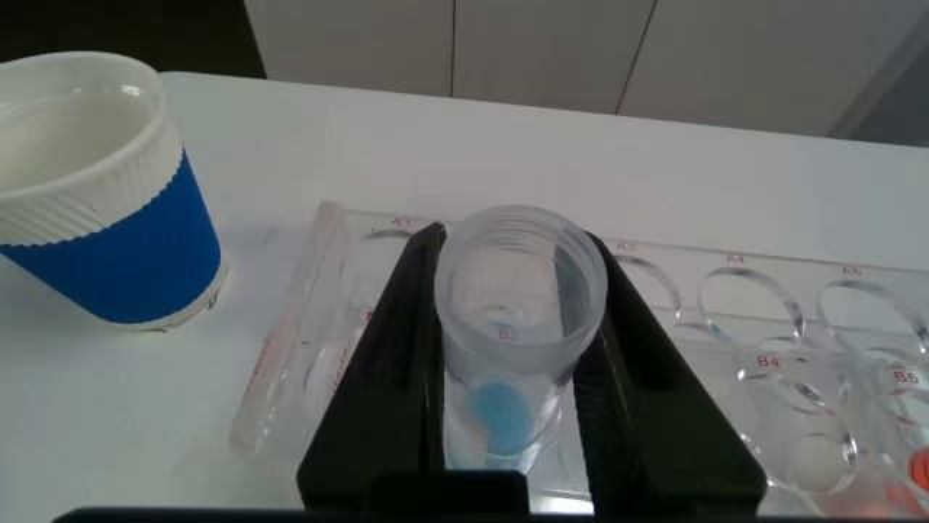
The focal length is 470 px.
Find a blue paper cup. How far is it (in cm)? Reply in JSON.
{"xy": [100, 189], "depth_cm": 13.9}
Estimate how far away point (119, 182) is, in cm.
14.3
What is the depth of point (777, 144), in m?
0.290
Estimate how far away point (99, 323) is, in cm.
20.3
